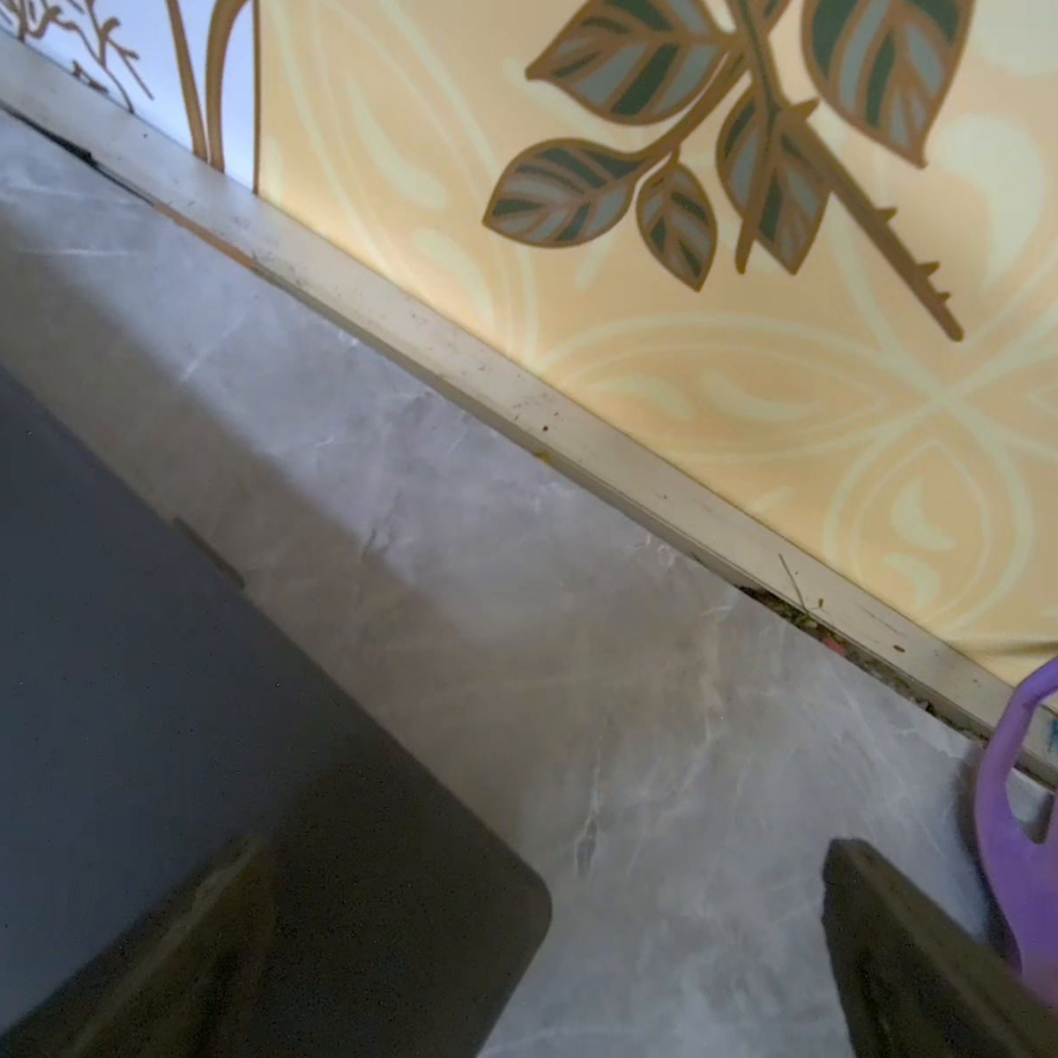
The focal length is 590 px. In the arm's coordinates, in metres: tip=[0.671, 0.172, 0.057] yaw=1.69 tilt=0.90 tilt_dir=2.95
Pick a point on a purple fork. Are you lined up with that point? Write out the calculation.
Purple fork: pixel (1047, 871)
Where the gripper would land if lowered vertically: (466, 844)
Error right in the image ≈ 0.194 m
Error up in the image ≈ -0.012 m
Image right, in the arm's axes = (cos(yaw), sin(yaw)) = (cos(1.69), sin(1.69)) = (-0.119, 0.993)
Image up, in the arm's axes = (-sin(yaw), cos(yaw)) = (-0.993, -0.119)
Move = error right * image right + error up * image up = 0.194 * (-0.119, 0.993) + (-0.012) * (-0.993, -0.119) = (-0.011, 0.194) m
Target = tip + move = (0.671, 0.172) + (-0.011, 0.194) = (0.660, 0.366) m
Distance to move = sqrt((-0.011)^2 + 0.194^2) = 0.194 m
Lined up (within 0.02 m)? 0.194 >= 0.02, so no
